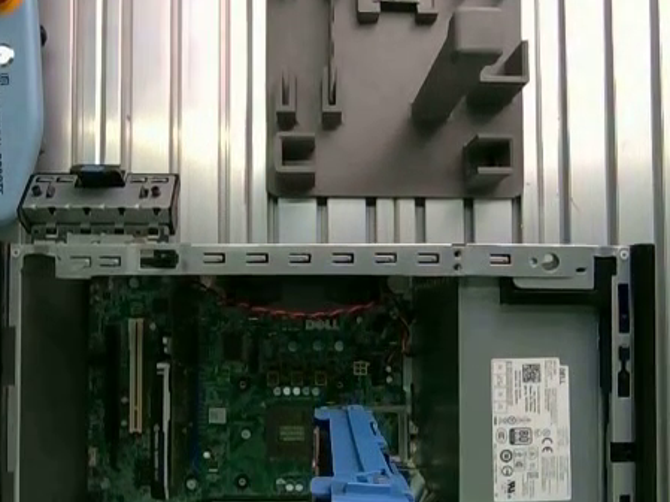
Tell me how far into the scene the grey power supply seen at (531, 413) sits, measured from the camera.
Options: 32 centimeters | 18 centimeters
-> 32 centimeters
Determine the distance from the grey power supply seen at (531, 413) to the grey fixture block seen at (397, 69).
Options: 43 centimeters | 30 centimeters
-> 30 centimeters
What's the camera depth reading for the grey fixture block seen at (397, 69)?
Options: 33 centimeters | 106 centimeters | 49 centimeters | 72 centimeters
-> 49 centimeters
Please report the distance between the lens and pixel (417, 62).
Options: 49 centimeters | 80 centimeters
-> 49 centimeters
